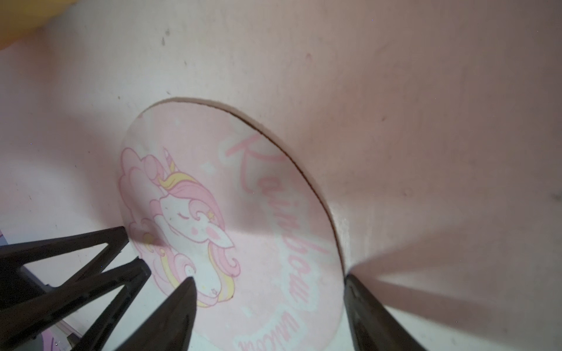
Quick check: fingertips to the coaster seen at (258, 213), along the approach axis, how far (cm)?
Roughly 2.5 cm
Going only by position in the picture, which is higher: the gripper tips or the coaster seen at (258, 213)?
The coaster seen at (258, 213)
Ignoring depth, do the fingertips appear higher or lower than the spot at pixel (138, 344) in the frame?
Higher
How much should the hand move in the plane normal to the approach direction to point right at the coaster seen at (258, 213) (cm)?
1.0 cm left and 2.3 cm up
